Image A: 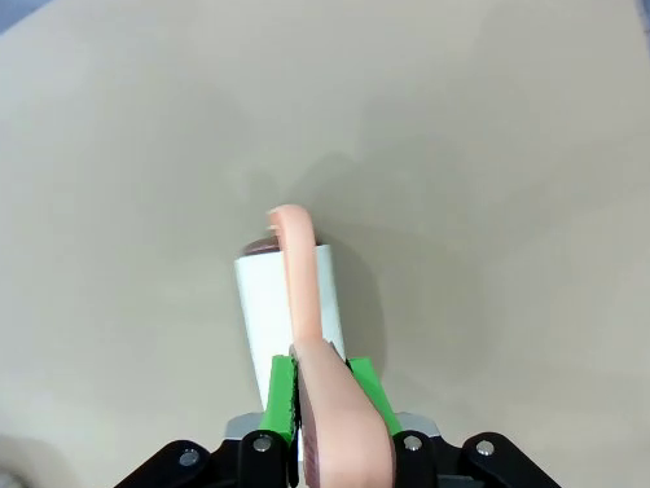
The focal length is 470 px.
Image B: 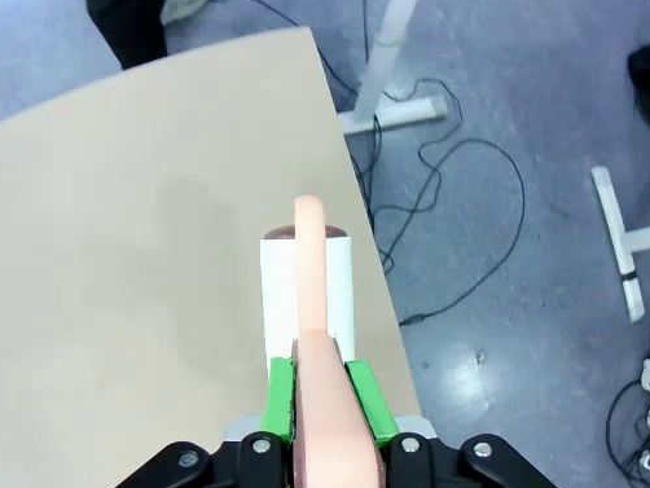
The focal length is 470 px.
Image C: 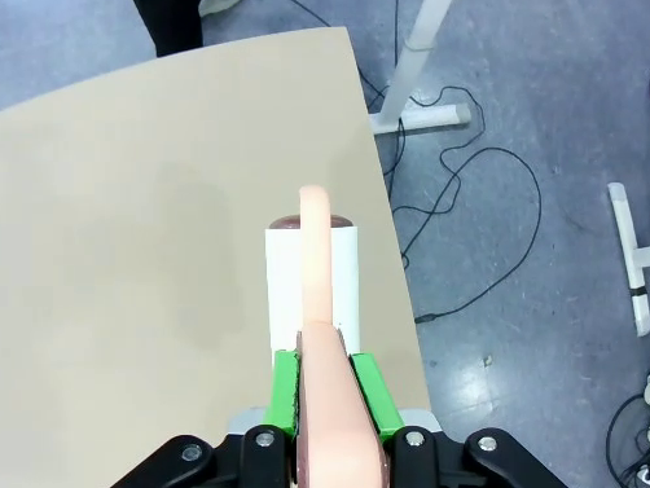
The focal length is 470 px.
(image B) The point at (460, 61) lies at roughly 1239 millimetres from the camera.
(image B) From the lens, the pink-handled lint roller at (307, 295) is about 168 millimetres away.
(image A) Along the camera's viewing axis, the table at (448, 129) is 222 millimetres out.
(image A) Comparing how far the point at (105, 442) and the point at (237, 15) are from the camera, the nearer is the point at (237, 15).
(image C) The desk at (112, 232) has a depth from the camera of 373 millimetres.
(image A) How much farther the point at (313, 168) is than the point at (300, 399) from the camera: 115 millimetres.
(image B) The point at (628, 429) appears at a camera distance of 1118 millimetres.
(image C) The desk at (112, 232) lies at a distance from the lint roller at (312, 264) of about 272 millimetres.
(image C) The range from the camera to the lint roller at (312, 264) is 167 millimetres.
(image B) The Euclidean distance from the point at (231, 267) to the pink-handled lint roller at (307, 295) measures 189 millimetres.
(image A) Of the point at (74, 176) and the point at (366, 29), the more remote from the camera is the point at (74, 176).
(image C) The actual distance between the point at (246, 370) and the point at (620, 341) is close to 1236 millimetres.
